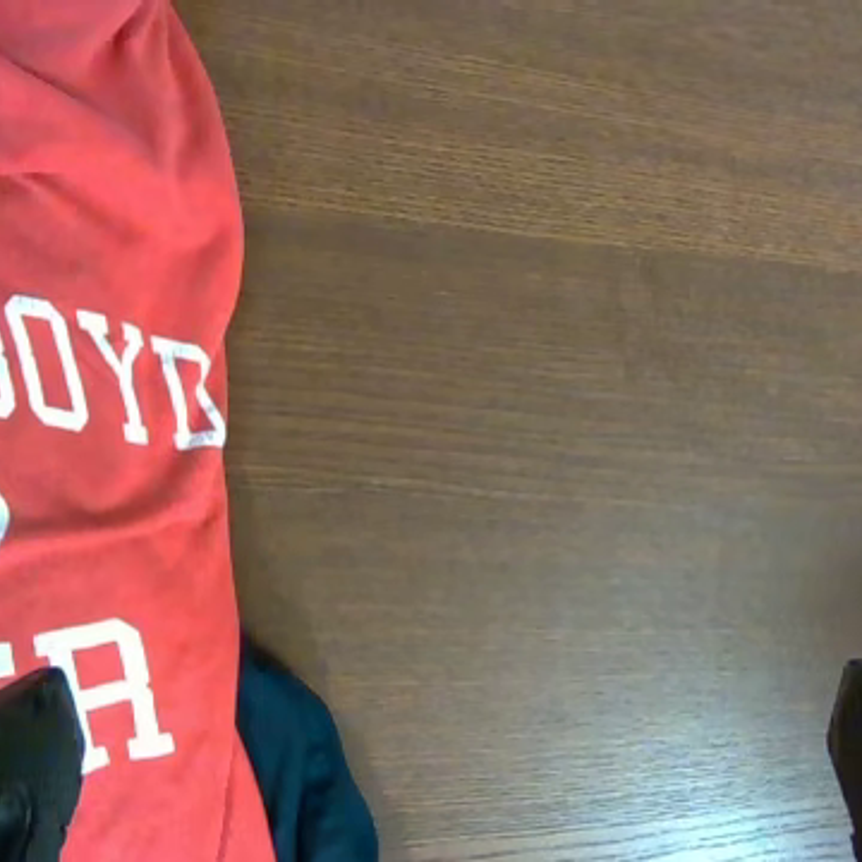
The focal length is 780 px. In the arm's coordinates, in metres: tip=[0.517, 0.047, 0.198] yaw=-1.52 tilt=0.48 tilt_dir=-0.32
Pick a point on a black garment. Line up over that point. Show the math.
Black garment: at (312, 800)
Where the gripper would land: (358, 514)
Gap right in the image ≈ -0.016 m
Gap up in the image ≈ -0.106 m
Image right, in the arm's axes = (cos(yaw), sin(yaw)) = (cos(-1.52), sin(-1.52)) = (0.051, -0.999)
Image up, in the arm's axes = (-sin(yaw), cos(yaw)) = (0.999, 0.051)
Move = gap right * image right + gap up * image up = -0.016 * (0.051, -0.999) + (-0.106) * (0.999, 0.051) = (-0.107, 0.011) m
New position = tip + move = (0.517, 0.047) + (-0.107, 0.011) = (0.410, 0.058) m
Length of the move = sqrt((-0.107)^2 + 0.011^2) = 0.108 m
Already lined up (within 0.02 m)? 0.108 >= 0.02, so no
